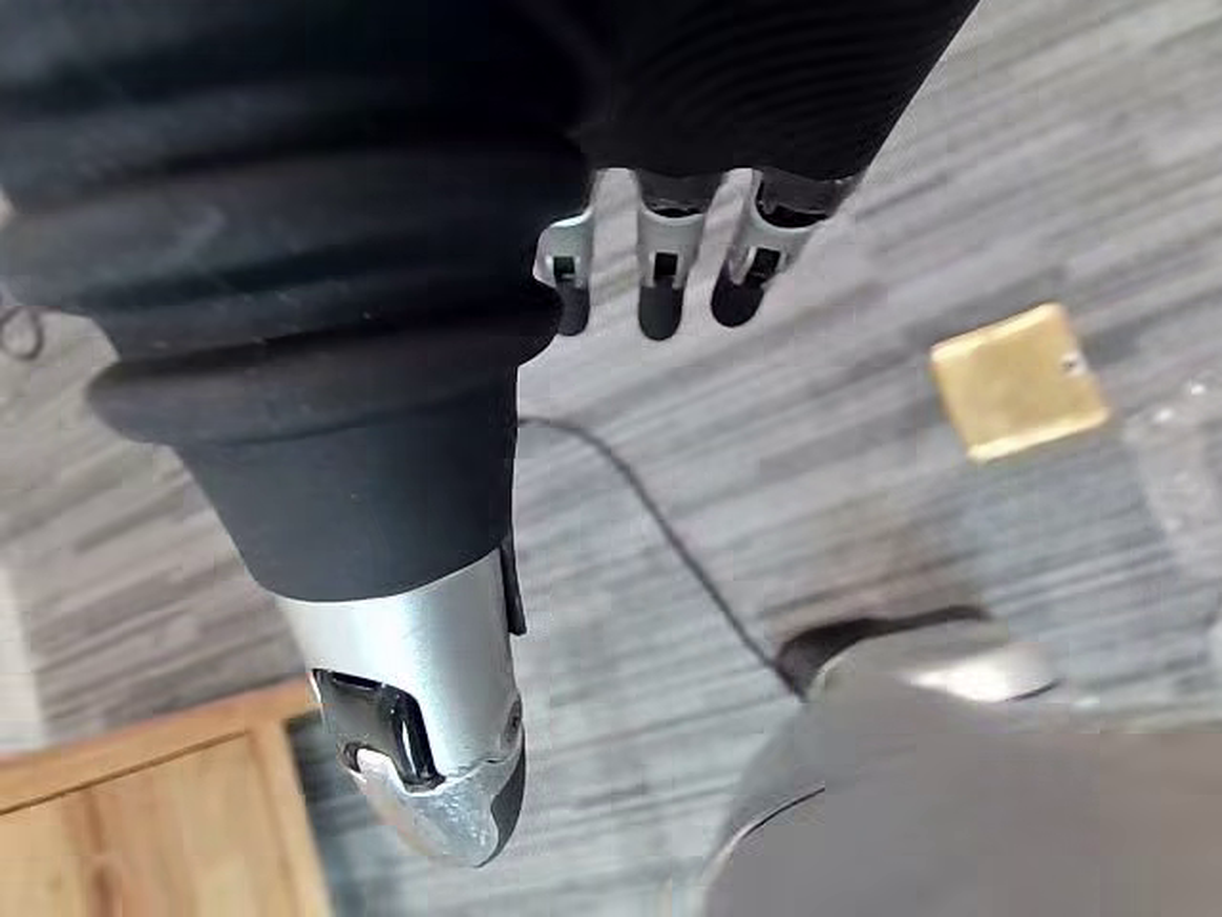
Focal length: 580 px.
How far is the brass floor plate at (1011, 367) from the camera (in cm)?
52.1
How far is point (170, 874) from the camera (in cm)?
50.5
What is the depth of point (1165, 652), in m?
0.459
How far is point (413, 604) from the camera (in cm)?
6.3
